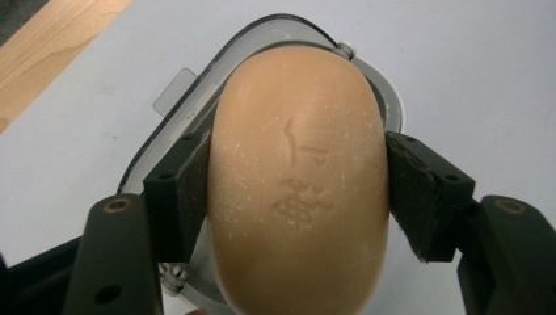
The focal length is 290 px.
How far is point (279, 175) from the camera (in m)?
0.08
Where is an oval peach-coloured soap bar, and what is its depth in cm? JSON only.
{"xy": [298, 167], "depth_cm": 8.0}
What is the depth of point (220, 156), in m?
0.09
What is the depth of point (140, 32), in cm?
18.0
